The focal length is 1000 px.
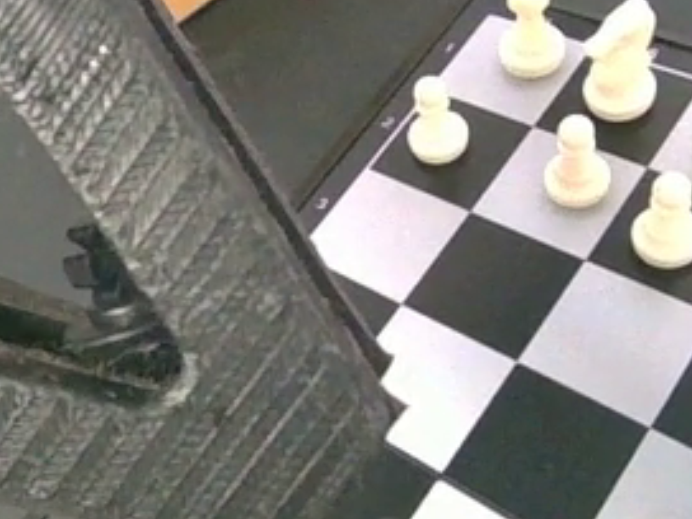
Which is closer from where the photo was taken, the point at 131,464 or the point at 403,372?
the point at 131,464

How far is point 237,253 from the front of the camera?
68 millimetres

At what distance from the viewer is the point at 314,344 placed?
7.1 cm

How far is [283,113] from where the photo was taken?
31.0 centimetres

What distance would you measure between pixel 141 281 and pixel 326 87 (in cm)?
25.3

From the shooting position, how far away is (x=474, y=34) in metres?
0.292

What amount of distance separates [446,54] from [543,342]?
9.8 cm

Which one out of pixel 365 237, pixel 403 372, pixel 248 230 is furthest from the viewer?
pixel 365 237

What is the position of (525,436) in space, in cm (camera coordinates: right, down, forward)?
(3.8, 3.8, 22.0)

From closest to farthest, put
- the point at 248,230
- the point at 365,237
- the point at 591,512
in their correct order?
the point at 248,230 → the point at 591,512 → the point at 365,237

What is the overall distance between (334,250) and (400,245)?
0.67 inches

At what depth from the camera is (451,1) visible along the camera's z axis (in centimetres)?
32.5

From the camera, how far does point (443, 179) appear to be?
0.264 meters

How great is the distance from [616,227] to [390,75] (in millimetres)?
96

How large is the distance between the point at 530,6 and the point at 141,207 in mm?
215

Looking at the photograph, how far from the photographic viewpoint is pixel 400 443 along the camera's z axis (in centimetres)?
22.4

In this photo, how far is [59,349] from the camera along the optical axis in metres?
0.083

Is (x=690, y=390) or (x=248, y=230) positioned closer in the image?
(x=248, y=230)

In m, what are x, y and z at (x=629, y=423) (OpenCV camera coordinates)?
(0.060, 0.035, 0.218)

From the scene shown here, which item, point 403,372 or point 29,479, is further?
point 403,372

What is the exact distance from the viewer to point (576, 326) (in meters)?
0.233

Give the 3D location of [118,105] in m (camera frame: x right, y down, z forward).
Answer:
(-0.015, -0.010, 0.064)

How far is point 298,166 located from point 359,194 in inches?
1.41
